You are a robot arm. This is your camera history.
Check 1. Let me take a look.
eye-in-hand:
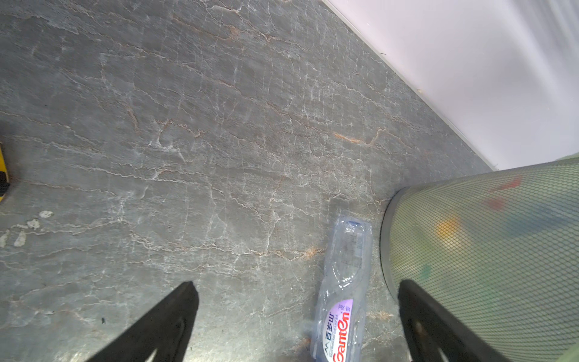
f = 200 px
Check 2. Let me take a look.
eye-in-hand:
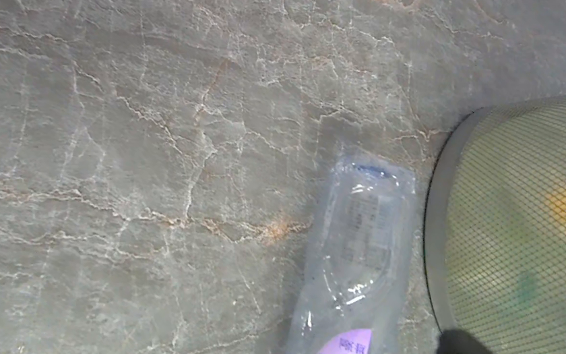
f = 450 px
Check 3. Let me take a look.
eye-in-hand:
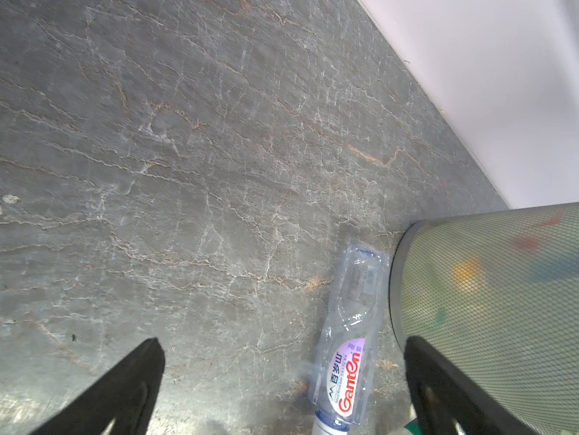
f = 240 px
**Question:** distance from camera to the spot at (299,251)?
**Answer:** The camera is 268 mm from the spot at (299,251).

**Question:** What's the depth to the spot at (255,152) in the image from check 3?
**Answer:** About 246 mm.

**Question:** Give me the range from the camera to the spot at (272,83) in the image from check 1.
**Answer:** 275 mm.

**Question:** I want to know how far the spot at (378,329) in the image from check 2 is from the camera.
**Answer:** The spot at (378,329) in the image from check 2 sits about 261 mm away.

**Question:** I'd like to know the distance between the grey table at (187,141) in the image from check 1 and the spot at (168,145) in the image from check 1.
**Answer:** They're about 19 mm apart.

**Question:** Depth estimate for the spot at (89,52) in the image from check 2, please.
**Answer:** Close to 214 mm.

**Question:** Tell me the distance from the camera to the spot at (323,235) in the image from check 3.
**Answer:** 287 mm from the camera.

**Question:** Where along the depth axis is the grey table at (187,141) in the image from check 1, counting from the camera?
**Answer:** It's 219 mm away.

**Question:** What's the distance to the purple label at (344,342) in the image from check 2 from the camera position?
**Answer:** About 256 mm from the camera.

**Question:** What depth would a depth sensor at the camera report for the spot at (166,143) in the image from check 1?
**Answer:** Somewhere near 210 mm.

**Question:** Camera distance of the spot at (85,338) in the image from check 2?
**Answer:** Around 220 mm.

